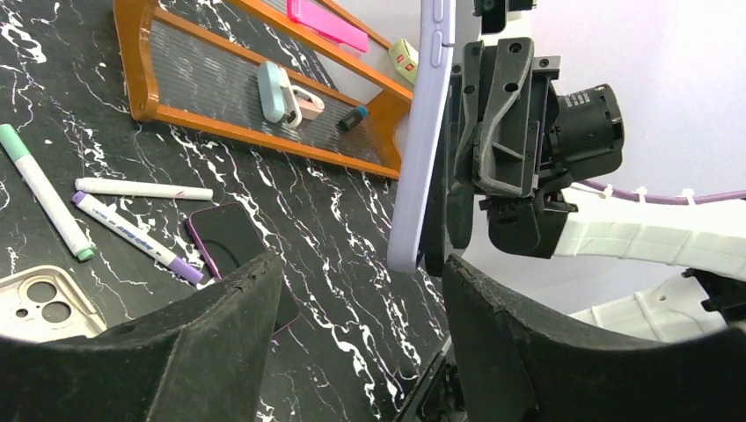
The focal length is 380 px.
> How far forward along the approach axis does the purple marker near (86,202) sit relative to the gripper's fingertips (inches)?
4.8 inches more.
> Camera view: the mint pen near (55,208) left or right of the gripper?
The answer is left.
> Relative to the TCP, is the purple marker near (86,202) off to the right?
No
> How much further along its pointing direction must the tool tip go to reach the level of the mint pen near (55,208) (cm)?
Roughly 10.7 centimetres ahead of the tips.
